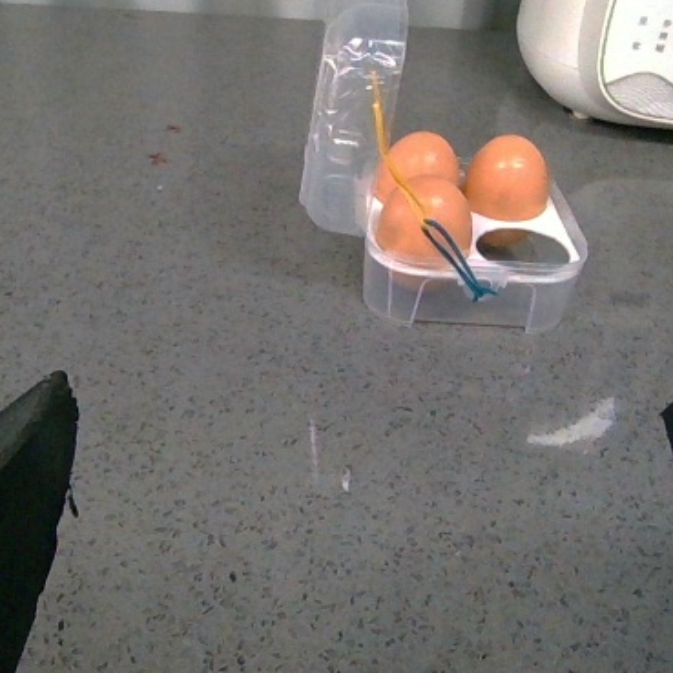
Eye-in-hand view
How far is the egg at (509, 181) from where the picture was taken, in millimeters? I'd say 343 millimeters.
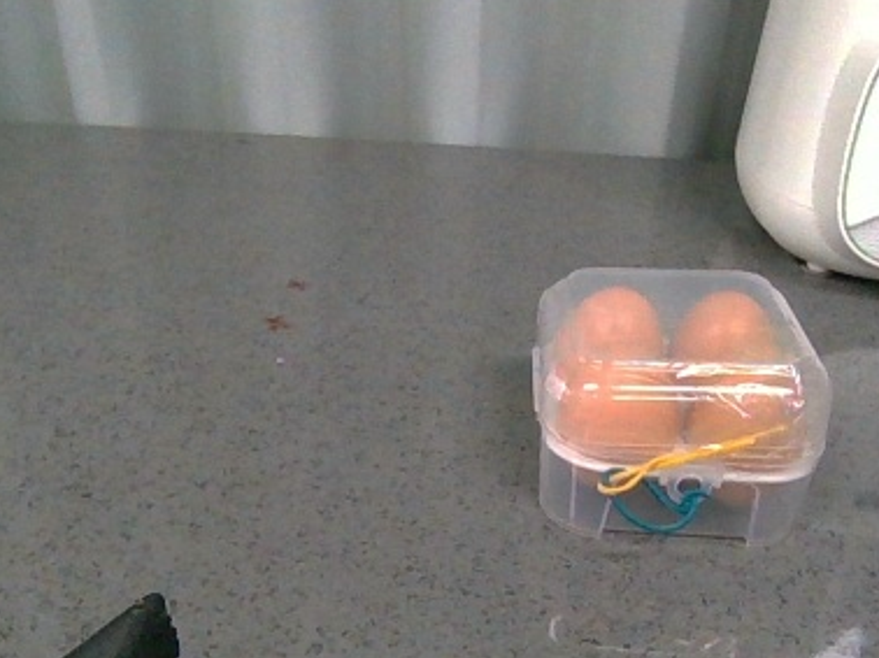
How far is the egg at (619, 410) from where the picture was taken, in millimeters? I'd say 308 millimeters.
